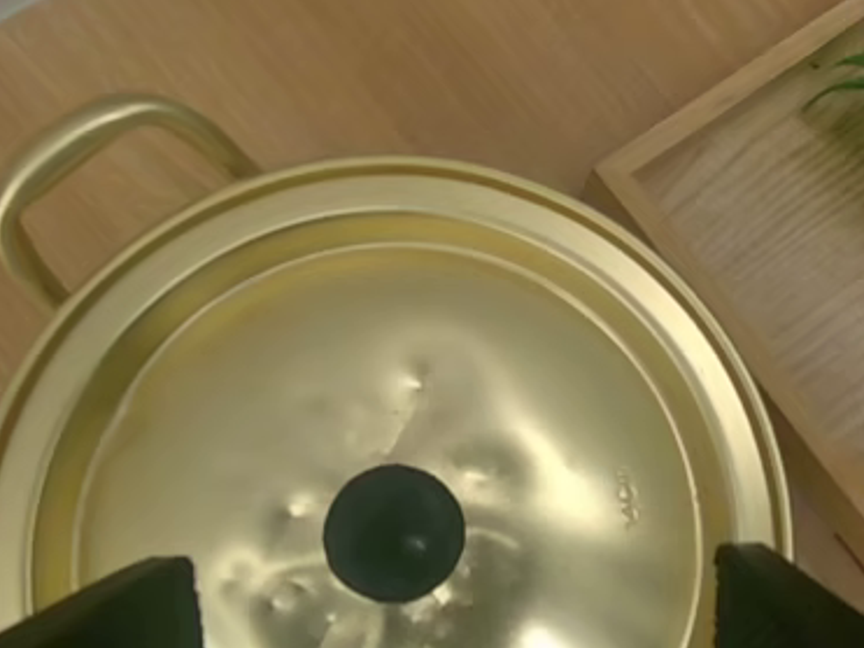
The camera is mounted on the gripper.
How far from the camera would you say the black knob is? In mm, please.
about 179 millimetres
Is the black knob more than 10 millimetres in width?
yes
